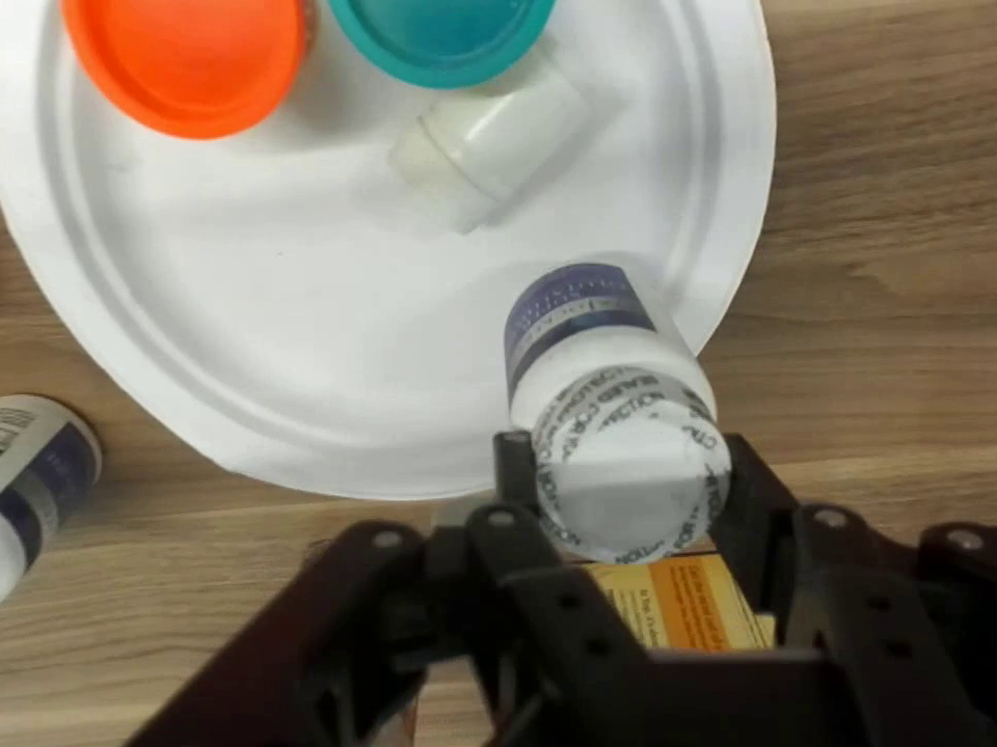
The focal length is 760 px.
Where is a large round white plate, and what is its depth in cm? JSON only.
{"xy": [293, 325], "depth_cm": 25.8}
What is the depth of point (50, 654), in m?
0.333
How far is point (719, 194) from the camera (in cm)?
22.1
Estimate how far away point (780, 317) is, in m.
0.255
